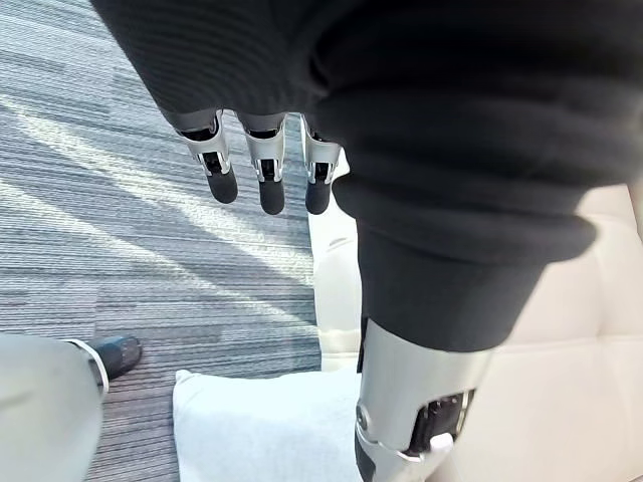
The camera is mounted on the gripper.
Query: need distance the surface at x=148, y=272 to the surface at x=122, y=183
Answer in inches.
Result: 6.9
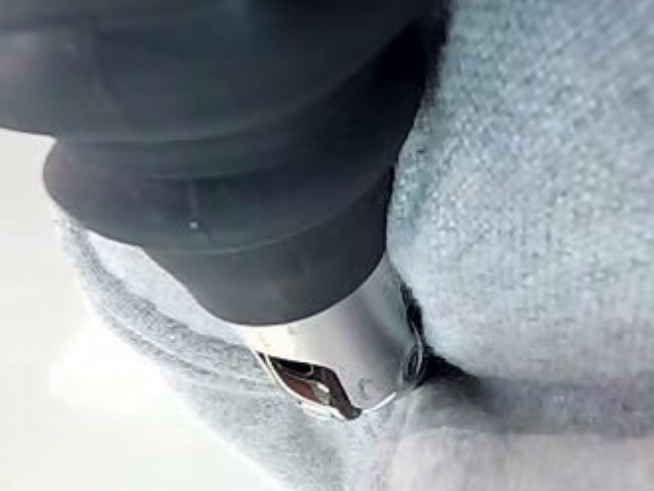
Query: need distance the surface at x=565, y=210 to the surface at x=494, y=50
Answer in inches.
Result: 0.7
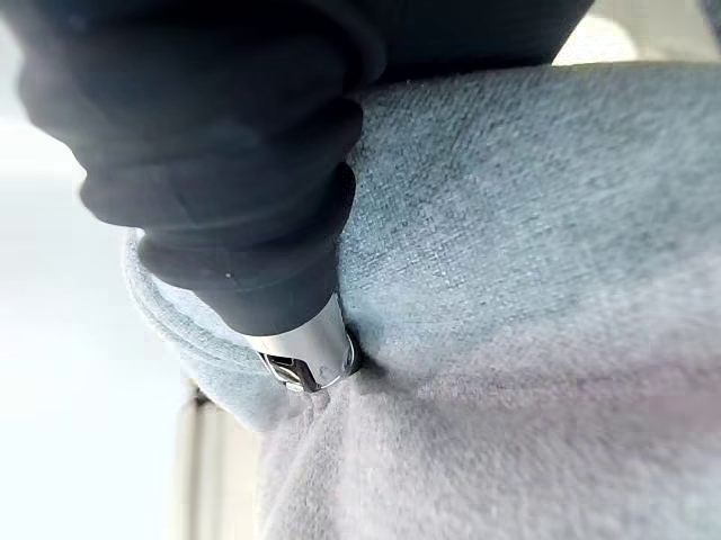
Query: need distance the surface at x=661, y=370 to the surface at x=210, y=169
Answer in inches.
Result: 3.2
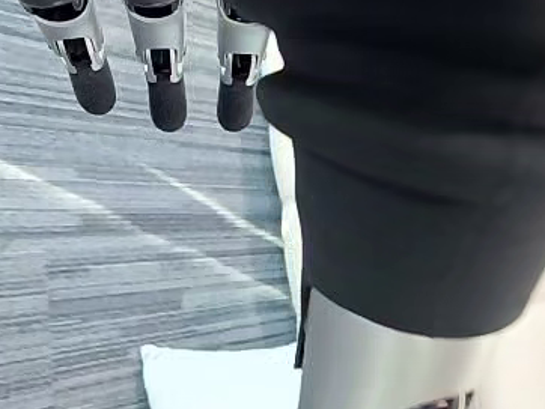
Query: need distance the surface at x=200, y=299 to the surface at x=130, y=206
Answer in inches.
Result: 7.1
